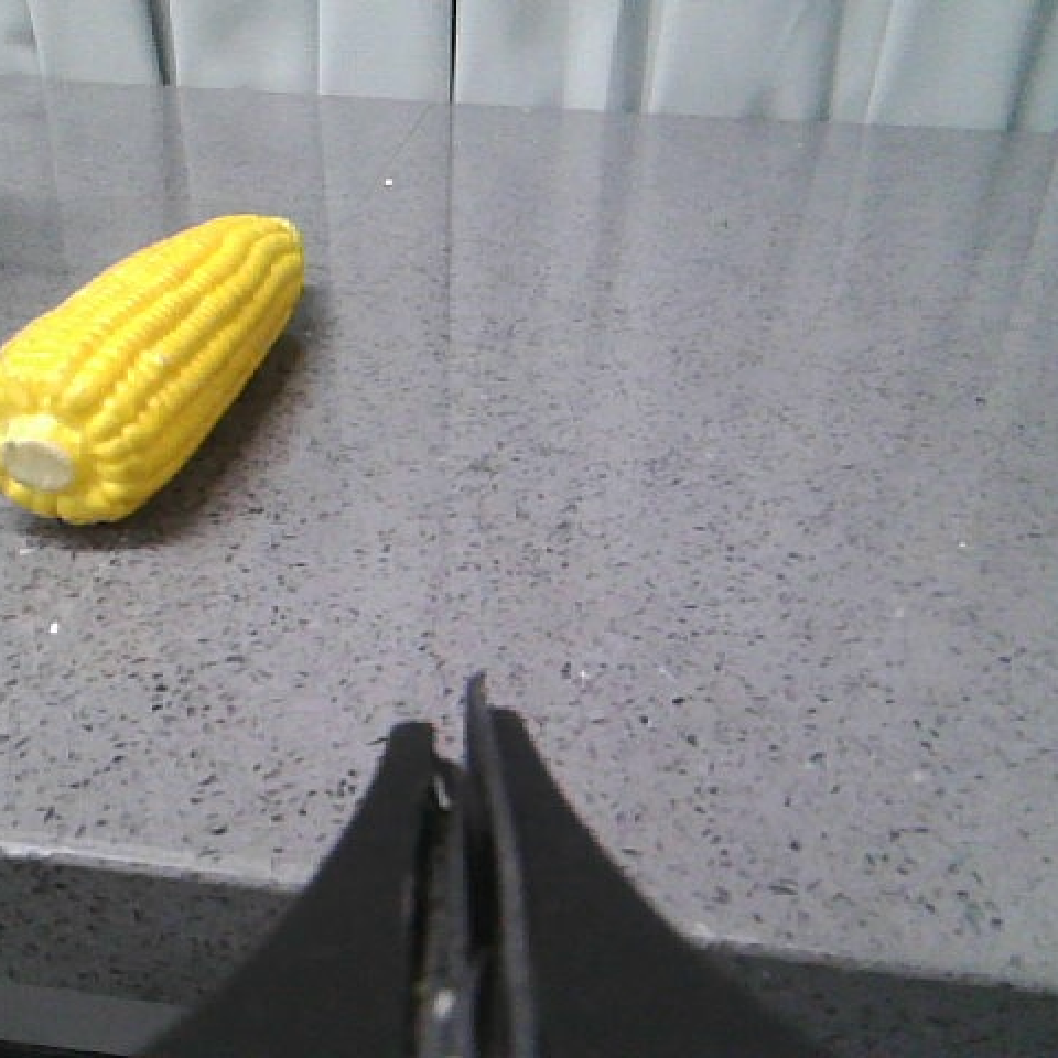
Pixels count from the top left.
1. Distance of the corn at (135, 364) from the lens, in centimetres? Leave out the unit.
26.1
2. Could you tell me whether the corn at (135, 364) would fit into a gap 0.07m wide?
Yes
